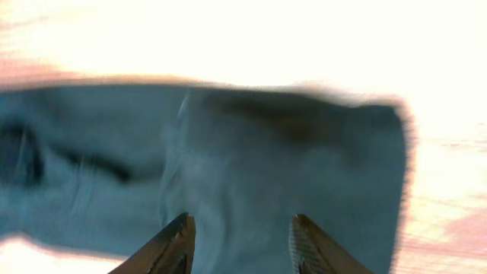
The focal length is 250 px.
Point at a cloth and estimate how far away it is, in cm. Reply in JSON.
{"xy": [244, 158], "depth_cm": 19.2}
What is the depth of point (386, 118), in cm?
16.3
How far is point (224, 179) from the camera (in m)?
0.199
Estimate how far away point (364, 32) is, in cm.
15.4
